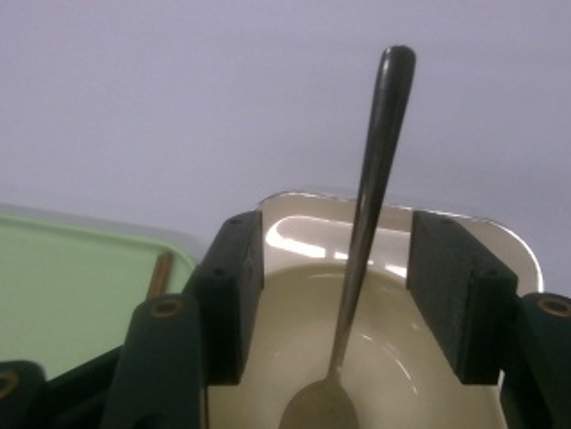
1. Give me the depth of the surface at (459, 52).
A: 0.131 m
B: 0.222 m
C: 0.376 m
B
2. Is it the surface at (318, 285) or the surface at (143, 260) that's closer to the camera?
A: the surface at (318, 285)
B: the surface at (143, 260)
A
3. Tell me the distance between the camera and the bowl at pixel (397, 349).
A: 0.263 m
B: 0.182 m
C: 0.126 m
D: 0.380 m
B
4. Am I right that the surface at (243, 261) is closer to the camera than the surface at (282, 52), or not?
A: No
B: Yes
B
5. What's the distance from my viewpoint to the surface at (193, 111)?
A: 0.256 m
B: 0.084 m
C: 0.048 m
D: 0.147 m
A
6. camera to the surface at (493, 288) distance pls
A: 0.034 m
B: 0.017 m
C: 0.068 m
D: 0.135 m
C
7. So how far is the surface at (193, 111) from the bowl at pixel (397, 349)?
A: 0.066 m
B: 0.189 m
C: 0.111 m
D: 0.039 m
B
